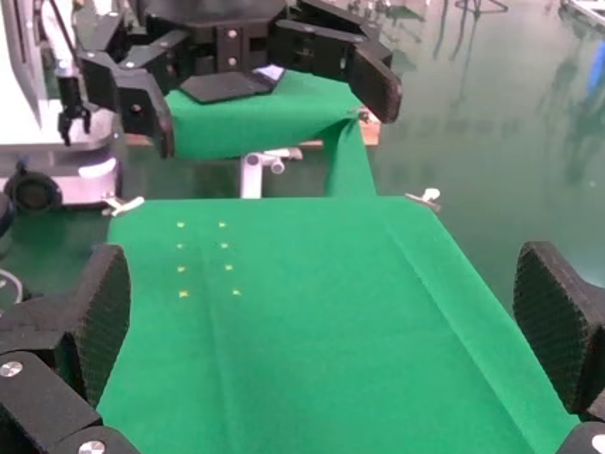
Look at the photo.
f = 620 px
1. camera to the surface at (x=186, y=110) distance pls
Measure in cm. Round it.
132 cm
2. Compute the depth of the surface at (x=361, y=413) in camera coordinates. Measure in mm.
658 mm
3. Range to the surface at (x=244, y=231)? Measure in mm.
941 mm
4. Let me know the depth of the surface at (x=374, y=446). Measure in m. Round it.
0.62 m
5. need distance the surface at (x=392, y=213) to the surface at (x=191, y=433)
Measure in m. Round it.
0.53 m
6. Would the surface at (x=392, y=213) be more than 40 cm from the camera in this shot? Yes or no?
yes
